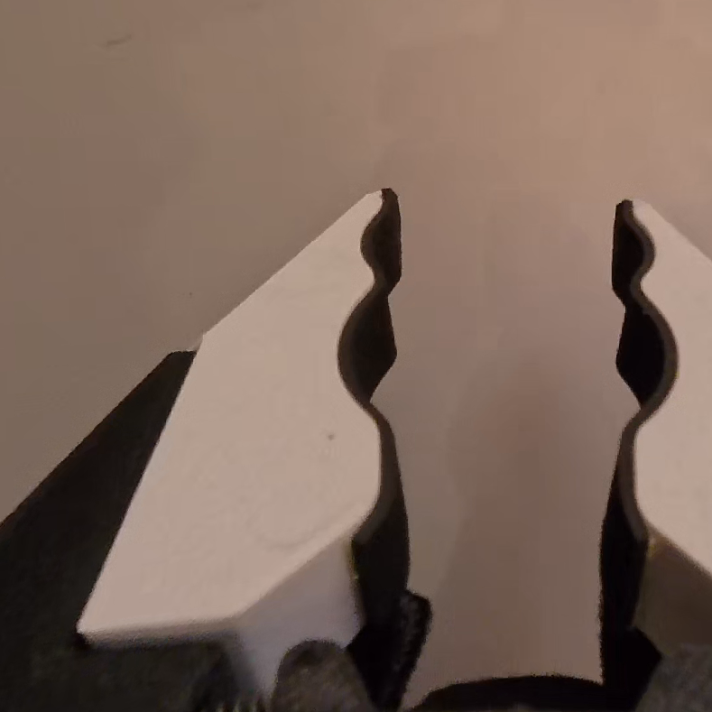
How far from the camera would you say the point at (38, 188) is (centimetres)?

22.4 centimetres

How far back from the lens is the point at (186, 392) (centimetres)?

9.4 centimetres

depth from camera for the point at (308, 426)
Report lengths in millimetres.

87 millimetres

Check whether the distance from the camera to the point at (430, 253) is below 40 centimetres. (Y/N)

Y

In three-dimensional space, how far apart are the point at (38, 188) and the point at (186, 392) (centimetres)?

15.6 centimetres

